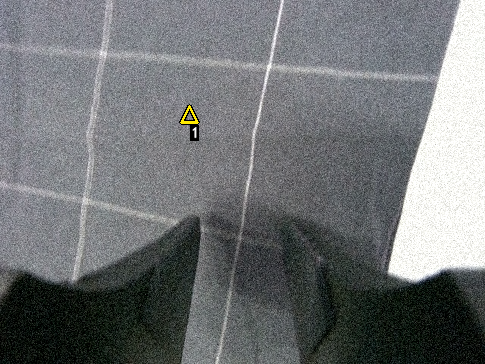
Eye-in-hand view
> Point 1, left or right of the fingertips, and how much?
2.7 cm left
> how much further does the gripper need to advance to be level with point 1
~5.0 cm
